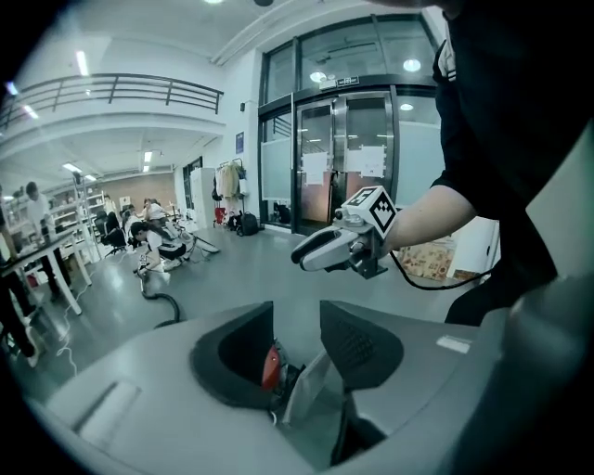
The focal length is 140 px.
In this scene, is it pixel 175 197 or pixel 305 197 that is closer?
pixel 305 197

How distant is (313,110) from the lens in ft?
6.350

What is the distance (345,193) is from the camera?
6.792 feet

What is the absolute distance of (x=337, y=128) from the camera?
1.813 metres

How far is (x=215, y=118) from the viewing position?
2477 millimetres

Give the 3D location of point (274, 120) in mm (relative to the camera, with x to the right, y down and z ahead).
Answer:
(-445, -2389, 2442)

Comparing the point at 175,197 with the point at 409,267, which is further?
the point at 175,197

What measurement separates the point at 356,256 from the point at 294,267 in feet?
4.746

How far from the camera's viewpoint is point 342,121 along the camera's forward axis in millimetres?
1743

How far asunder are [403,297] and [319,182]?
1989mm

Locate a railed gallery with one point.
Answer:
(120,91)

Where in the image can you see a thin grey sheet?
(310,388)

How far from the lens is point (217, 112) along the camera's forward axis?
104.10 inches

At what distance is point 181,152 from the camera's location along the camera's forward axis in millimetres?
3988

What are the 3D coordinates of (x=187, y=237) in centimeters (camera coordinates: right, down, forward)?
(-131.8, 3.4, 145.9)

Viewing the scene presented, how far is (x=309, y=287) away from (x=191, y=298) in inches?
43.26

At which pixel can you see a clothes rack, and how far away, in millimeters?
(226, 181), 2436 millimeters

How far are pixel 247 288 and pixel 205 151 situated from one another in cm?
445.0

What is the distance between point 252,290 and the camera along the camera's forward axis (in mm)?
1224
